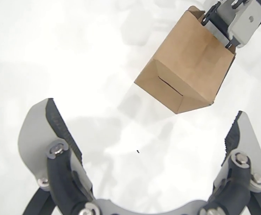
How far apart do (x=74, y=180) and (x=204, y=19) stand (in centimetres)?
22.5

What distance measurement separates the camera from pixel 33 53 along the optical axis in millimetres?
212

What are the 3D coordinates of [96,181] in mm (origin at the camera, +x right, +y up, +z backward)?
(-40, -88, -205)

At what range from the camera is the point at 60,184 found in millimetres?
67

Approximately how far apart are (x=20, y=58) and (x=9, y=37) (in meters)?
0.03

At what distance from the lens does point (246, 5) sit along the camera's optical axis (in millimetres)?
148

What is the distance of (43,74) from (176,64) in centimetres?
15.7

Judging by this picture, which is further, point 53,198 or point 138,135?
point 138,135

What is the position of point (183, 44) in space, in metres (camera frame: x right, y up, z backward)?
(0.057, 0.069, -0.177)

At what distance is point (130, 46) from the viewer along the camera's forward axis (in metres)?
0.25

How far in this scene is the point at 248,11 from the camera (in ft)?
0.48

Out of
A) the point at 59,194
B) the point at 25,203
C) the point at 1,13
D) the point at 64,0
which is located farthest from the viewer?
the point at 64,0

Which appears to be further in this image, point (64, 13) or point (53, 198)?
point (64, 13)

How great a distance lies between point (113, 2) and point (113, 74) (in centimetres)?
11.4

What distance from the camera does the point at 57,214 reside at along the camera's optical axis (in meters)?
0.19

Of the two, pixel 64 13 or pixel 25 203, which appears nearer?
pixel 25 203

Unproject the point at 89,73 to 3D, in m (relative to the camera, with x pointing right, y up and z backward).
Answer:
(-0.053, 0.045, -0.225)

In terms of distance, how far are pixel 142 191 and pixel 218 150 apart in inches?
5.37

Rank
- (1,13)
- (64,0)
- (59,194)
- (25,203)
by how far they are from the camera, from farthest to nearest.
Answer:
(64,0) > (1,13) > (25,203) > (59,194)

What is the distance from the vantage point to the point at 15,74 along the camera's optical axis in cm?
20.4

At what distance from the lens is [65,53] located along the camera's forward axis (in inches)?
8.74

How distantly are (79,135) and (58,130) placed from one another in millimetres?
123

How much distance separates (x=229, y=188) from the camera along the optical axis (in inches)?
2.53
